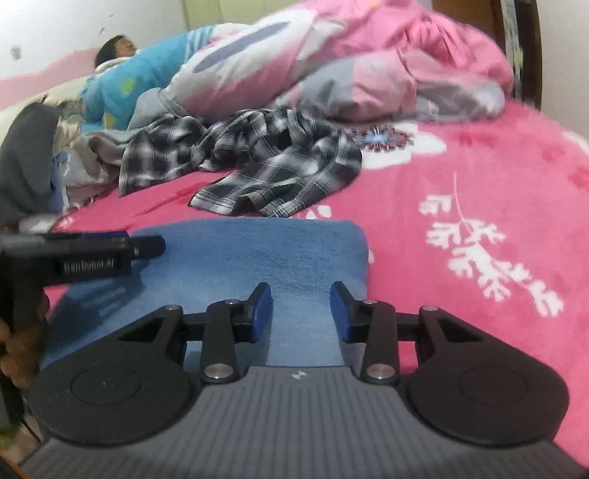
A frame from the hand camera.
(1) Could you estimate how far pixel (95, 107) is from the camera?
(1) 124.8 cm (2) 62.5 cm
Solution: 2
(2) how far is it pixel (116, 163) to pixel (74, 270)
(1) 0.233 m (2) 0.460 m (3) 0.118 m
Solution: 2
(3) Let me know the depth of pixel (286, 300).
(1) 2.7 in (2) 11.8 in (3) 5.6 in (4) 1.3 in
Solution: 3
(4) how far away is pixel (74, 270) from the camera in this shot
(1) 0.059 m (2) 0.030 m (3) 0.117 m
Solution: 3
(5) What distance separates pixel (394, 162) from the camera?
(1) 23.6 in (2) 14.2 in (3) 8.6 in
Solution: 2
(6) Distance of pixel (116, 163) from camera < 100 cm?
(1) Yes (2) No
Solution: 1
